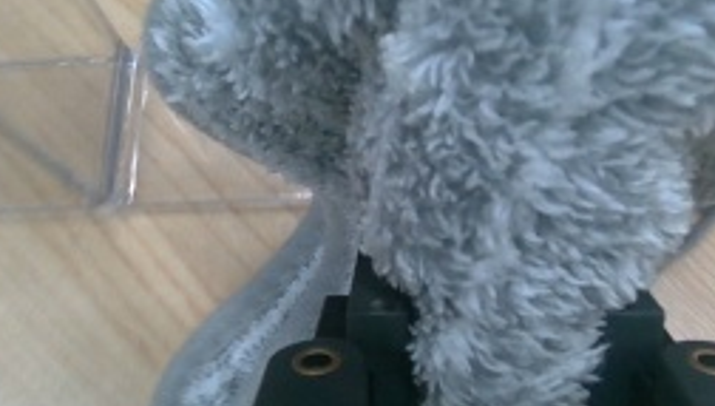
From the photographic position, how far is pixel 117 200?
0.508ft

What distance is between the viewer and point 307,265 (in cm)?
12.7

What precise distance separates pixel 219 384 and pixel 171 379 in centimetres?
1.8

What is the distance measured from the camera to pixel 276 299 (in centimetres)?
12.4

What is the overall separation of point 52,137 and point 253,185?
0.174ft

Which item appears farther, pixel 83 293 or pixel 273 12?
pixel 83 293

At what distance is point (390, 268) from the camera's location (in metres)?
0.08

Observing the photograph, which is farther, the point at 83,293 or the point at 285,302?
the point at 83,293

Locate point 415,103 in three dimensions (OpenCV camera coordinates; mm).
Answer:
(7, -11, 71)

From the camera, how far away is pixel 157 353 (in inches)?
5.51

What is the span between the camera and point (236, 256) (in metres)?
0.15

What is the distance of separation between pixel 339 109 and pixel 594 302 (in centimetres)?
4.1

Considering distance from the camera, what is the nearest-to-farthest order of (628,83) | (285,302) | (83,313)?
1. (628,83)
2. (285,302)
3. (83,313)

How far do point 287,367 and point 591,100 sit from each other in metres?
0.05

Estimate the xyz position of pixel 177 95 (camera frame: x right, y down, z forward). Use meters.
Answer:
(-0.024, -0.014, 0.086)

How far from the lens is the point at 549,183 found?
67mm

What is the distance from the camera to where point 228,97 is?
85 millimetres

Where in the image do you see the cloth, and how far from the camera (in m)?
(503, 100), 0.067 m
